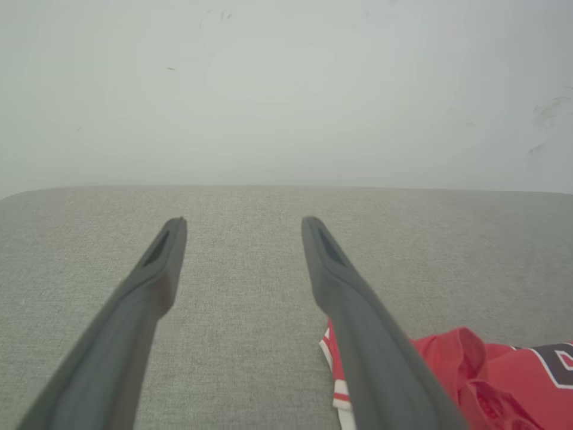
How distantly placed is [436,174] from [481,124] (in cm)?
14.3

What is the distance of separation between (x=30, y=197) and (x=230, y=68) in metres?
0.423

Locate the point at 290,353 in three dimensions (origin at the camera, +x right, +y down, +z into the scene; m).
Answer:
(0.003, 0.110, 0.236)

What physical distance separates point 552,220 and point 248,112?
547 millimetres

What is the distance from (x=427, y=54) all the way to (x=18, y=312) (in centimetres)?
76.1

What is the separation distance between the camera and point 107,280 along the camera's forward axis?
27.6 cm

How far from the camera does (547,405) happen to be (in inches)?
7.50

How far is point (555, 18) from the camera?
23.29 inches

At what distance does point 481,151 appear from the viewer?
737 mm

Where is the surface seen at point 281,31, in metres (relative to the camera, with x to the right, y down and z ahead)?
(-0.009, -0.349, 0.540)

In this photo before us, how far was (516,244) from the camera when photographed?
39.0 centimetres

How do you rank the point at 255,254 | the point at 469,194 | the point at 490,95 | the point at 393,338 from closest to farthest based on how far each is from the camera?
the point at 393,338 < the point at 255,254 < the point at 469,194 < the point at 490,95

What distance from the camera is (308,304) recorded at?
276mm

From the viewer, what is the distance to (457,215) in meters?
0.442

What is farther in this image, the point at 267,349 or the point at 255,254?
the point at 255,254

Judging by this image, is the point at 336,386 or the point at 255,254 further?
the point at 255,254

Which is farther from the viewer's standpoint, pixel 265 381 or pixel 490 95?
pixel 490 95

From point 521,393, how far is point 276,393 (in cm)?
15.9

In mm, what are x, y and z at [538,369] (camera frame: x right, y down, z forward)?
(170, 104, 208)

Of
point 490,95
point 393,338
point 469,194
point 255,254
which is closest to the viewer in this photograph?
point 393,338

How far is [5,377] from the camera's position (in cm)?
19.0

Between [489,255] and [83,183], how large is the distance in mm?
792

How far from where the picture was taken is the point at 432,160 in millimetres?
733
